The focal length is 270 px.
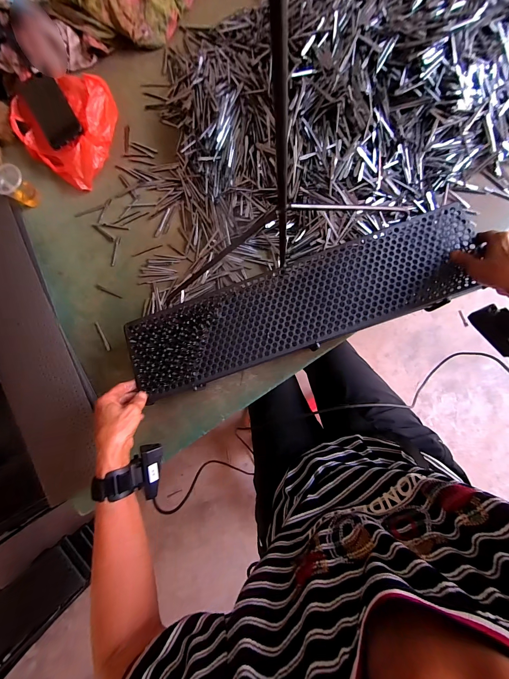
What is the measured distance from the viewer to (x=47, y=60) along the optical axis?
57.6 centimetres

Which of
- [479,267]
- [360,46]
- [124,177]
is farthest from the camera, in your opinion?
[124,177]

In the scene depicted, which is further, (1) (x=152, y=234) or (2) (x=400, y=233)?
(1) (x=152, y=234)

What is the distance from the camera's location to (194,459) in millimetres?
1029

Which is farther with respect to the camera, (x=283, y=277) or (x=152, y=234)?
(x=152, y=234)

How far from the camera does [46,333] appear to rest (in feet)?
1.782

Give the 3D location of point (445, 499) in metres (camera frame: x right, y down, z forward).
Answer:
(0.177, 0.148, 0.246)

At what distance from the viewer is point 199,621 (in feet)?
0.829

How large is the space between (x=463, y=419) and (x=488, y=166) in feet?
2.779

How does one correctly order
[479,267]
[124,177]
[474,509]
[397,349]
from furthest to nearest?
[397,349] > [124,177] > [479,267] > [474,509]

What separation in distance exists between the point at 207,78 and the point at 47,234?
0.465 meters

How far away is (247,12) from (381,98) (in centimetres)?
37.8

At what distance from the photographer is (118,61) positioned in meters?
0.613

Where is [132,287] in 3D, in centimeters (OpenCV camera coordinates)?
(-25.4, -10.8, 55.1)

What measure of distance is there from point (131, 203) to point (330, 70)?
1.457 feet

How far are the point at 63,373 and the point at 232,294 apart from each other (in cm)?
38.5

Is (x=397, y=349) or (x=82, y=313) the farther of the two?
(x=397, y=349)

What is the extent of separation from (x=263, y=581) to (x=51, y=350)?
21.61 inches

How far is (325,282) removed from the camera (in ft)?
1.448

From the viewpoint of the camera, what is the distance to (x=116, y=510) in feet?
1.084

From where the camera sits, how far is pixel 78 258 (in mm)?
572

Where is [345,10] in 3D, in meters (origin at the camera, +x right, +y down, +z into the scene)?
(0.152, -0.546, 0.442)

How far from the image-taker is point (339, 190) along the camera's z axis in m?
0.474
